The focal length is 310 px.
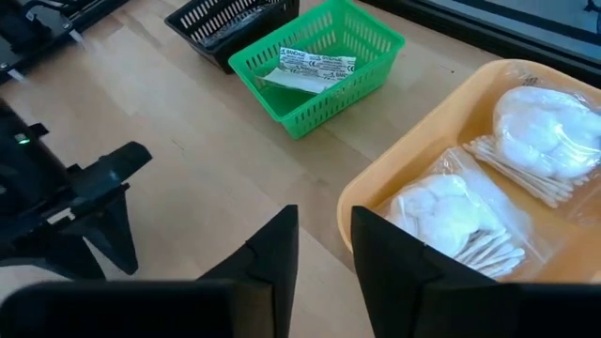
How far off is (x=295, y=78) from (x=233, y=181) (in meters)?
0.128

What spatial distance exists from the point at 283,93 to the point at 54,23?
426 mm

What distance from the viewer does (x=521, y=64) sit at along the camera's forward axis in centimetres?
23.4

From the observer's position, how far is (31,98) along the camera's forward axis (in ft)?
1.487

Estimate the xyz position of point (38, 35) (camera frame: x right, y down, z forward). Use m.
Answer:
(-0.414, -0.211, 0.479)

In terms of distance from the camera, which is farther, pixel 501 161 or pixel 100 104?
pixel 100 104

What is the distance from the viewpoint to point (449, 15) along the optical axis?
36.3 centimetres

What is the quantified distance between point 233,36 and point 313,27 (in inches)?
3.71

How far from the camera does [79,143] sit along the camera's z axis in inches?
15.33

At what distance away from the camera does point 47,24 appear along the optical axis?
0.488 meters

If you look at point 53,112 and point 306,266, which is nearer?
point 306,266

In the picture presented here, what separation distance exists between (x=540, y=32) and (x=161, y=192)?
72.27 inches

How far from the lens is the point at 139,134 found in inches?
14.87

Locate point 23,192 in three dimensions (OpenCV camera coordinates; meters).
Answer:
(-0.195, 0.017, 0.213)

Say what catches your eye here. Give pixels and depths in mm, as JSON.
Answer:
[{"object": "flat sachet", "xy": [309, 69], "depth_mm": 343}, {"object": "green tray", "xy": [371, 42], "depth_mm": 340}]

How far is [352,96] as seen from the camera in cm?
32.7

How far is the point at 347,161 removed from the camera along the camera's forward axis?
309 mm
